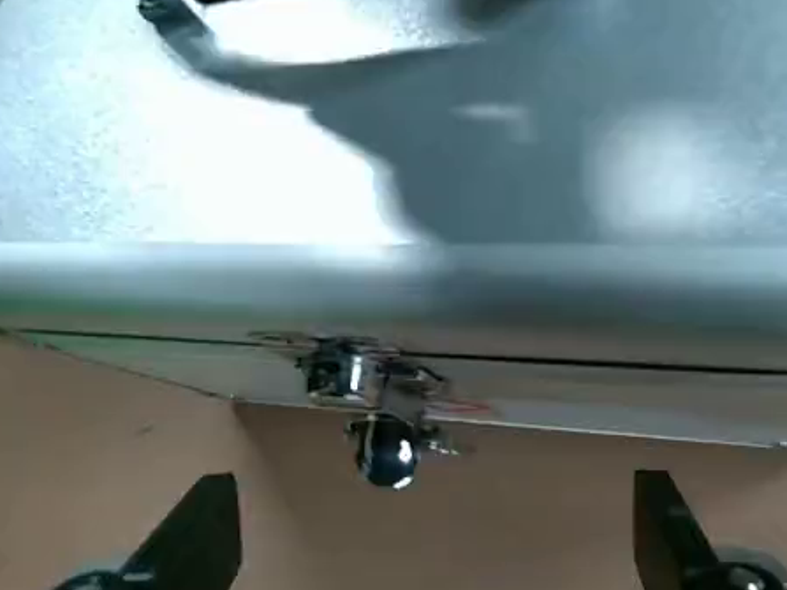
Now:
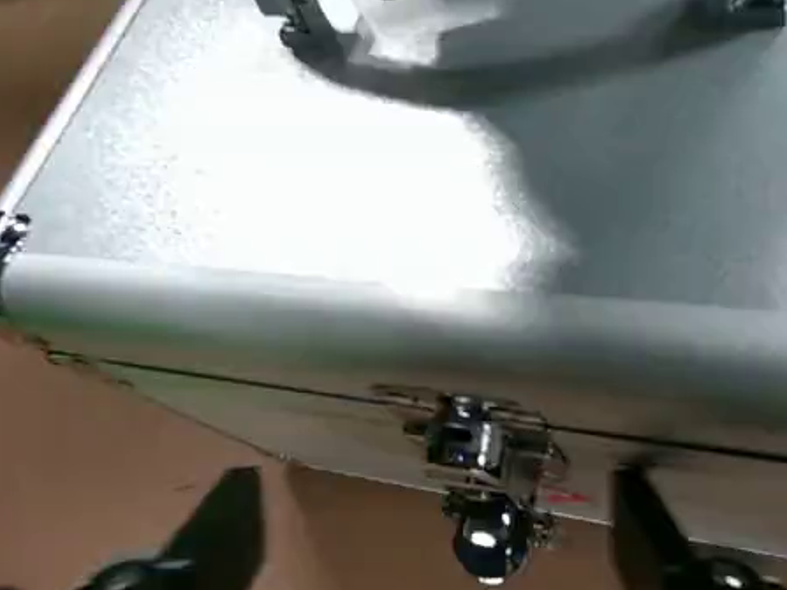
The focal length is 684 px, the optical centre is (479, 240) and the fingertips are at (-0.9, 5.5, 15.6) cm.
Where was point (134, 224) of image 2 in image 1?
[23, 206]
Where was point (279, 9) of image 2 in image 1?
out of view
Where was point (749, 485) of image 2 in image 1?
[605, 386]
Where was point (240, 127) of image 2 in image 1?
[111, 106]
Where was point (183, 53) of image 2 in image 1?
[53, 32]
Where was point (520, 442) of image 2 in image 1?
[390, 369]
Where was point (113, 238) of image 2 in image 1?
[4, 221]
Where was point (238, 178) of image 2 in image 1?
[114, 155]
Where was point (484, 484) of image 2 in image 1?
[362, 407]
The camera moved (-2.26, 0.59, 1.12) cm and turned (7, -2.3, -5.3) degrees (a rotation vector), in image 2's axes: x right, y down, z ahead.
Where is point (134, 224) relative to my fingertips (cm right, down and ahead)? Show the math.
Same point in image 1: (23, 206)
Lens distortion: small
Corrected for the turn = (23, 206) rotated by (-7, 2.3, 5.3) degrees = (64, 250)
Parallax in x = 64 − 134 = -70 px
Pixels from centre = 64 − 479 = -415 px
Depth = (focal length × move right − pixels from centre × move ahead) ÷ parallax = (684 × (-2.26) − (-415) × 1.12) ÷ (-70) = (-1545.84 − (-464.8)) ÷ (-70) = -1081.04 ÷ (-70) = 15.4 cm
Right of the camera = (x − centre x) × depth ÷ focal length = (134 − 479) × 15.4 ÷ 684 = -7.8 cm
Down from the camera = (y − centre y) × depth ÷ focal length = (224 − 240) × 15.4 ÷ 684 = -0.4 cm
From the fingertips = (right, down, depth) − fingertips = (-7.8, -0.4, 15.4) − (-0.9, 5.5, 15.6) = (-6.9, -5.9, -0.2) cm
Would closing now pinch that exact spot? no
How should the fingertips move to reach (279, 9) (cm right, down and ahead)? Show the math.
Same point in image 1: out of view, so can't triangulate
Depth ≈ 14.9 cm
Right of the camera = (x − centre x) × depth ÷ focal length = (279 − 479) × 14.9 ÷ 684 = -4.4 cm
Down from the camera = (y − centre y) × depth ÷ focal length = (9 − 240) × 14.9 ÷ 684 = -5.0 cm
From the fingertips = (right, down, depth) − fingertips = (-4.4, -5.0, 14.9) − (-0.9, 5.5, 15.6) = (-3.5, -10.5, -0.7) cm
Would closing now pinch that exact spot? no
